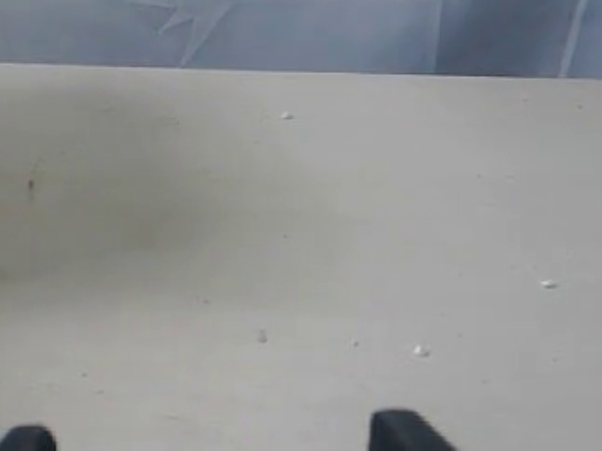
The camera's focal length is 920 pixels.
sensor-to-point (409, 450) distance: 4.1 inches
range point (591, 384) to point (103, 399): 8.4 inches
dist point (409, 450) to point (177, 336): 12.6 inches
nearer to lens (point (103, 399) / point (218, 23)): Point (103, 399)
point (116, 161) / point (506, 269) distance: 9.2 inches
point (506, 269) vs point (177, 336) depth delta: 3.0 inches
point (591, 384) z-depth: 16.6 inches
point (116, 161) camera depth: 21.6 inches
